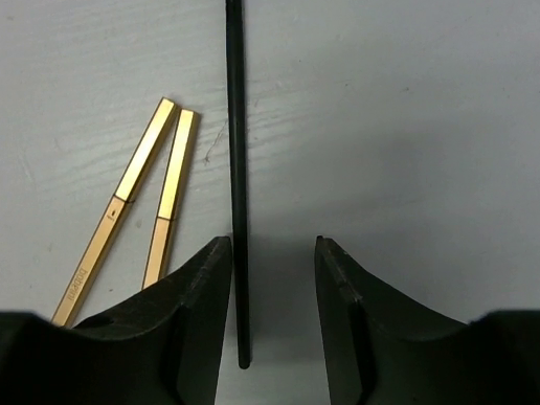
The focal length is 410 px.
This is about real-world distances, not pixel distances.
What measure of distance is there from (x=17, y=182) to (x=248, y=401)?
12.2cm

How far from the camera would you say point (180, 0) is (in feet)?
0.48

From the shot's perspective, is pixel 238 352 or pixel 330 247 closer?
pixel 330 247

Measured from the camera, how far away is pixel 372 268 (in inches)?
5.89

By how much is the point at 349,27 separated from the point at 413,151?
49 mm

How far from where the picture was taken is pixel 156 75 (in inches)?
5.86

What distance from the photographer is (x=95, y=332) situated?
0.219 ft

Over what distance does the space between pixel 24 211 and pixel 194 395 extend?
0.362ft

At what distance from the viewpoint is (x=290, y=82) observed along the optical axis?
145mm

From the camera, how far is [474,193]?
14.4 centimetres

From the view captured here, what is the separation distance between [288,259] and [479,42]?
10.1 centimetres

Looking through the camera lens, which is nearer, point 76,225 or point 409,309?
point 409,309

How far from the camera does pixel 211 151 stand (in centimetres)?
15.0

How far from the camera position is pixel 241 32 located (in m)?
0.14

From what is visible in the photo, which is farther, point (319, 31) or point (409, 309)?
point (319, 31)

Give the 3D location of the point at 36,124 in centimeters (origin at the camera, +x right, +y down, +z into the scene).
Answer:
(-8.8, -3.0, 15.4)

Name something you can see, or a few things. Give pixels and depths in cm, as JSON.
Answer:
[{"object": "thin black pencil", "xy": [238, 150], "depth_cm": 14.7}]

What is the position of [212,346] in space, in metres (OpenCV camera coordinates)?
(-0.015, 0.039, 0.112)
